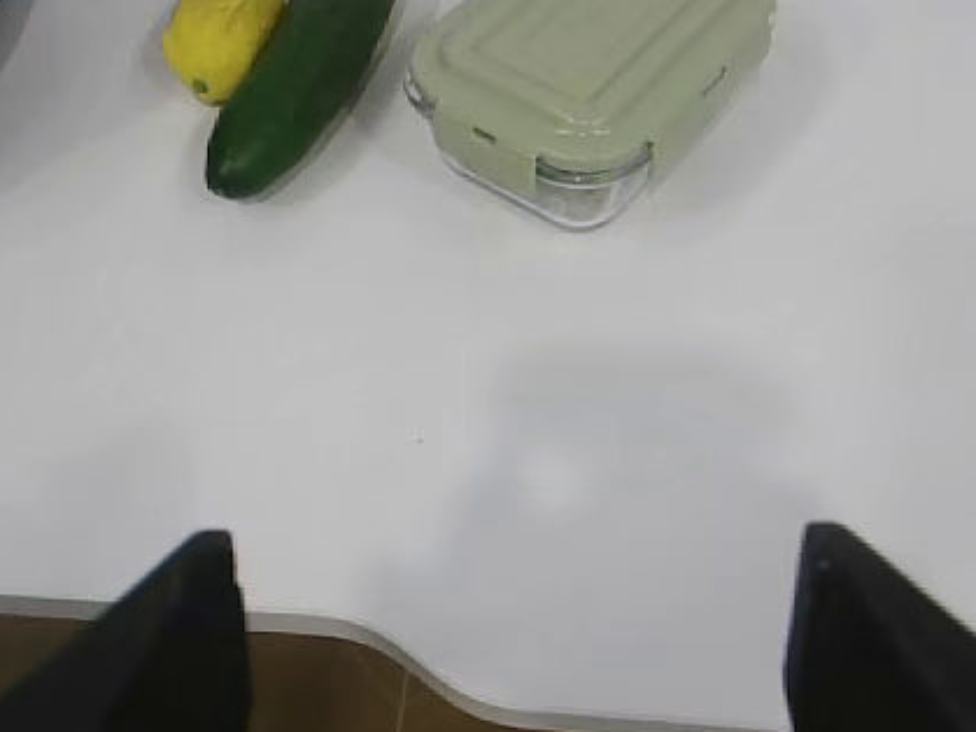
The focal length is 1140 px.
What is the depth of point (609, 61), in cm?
41.3
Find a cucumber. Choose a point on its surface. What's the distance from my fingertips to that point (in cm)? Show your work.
Where the fingertips would meet: at (512, 605), depth: about 12.1 cm
Cucumber: at (308, 71), depth: about 45.5 cm
Ahead = object depth - fingertip depth = 45.5 - 12.1 = 33.4 cm
Right of the fingertips: about -8.4 cm
Down from the fingertips: about -14.2 cm
Distance = sqrt(ahead^2 + right^2 + down^2) = sqrt(33.4^2 + (-8.4)^2 + (-14.2)^2) = 37.3 cm
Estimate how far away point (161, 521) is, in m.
0.378
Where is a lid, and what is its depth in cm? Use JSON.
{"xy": [592, 47], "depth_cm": 41.8}
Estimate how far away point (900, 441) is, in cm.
38.9
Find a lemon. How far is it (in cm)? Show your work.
Pixel: (229, 10)
Edge pixels: (178, 2), (259, 48)
Apparent span = sqrt((259 - 178)^2 + (48 - 2)^2) = 93 px
Real span: about 3.9 cm
Depth = focal length * real span / apparent span = 1140 * 3.9 / 93 = 47.8 cm
